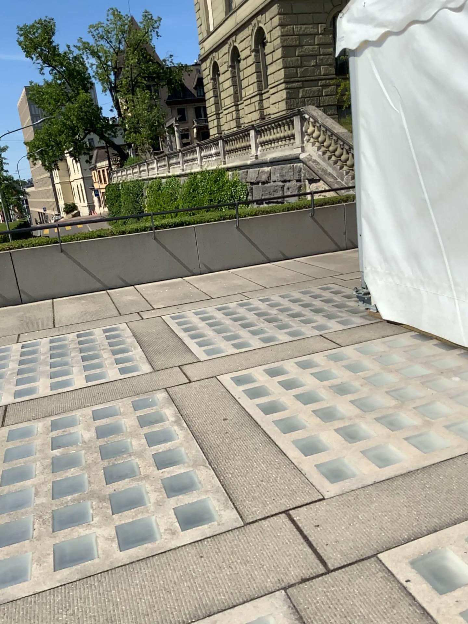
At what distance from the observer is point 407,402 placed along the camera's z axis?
322 cm

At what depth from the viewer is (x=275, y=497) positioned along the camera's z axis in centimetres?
239

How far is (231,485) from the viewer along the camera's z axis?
2488 mm

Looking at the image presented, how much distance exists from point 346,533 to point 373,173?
11.4 ft

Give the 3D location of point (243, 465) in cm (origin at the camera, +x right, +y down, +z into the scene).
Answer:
(6, 83, 266)

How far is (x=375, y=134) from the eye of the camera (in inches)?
182

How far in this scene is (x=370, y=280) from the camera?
493 cm

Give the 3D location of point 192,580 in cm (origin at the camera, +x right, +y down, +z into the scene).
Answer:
(-16, 106, 199)

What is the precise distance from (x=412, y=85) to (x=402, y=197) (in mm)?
857

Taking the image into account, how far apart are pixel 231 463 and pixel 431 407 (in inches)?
51.7

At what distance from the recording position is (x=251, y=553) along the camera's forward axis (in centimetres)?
206

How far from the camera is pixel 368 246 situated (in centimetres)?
489

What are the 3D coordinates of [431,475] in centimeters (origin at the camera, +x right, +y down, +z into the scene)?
(94, 80, 244)

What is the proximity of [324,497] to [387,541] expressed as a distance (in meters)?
0.36

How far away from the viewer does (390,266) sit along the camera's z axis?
4.63 m

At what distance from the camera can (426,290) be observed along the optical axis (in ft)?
13.8
